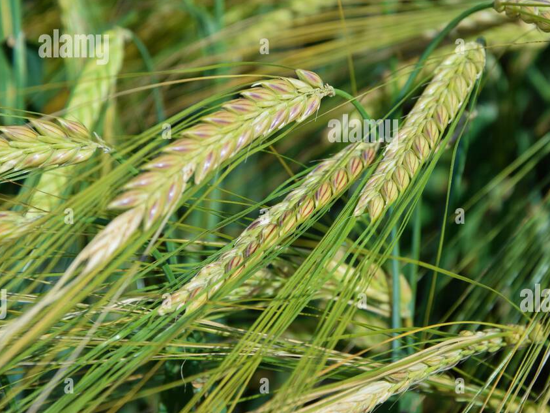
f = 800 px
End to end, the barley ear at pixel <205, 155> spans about 85 mm.
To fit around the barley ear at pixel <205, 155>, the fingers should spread 14 mm.
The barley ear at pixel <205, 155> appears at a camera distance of 222 mm.
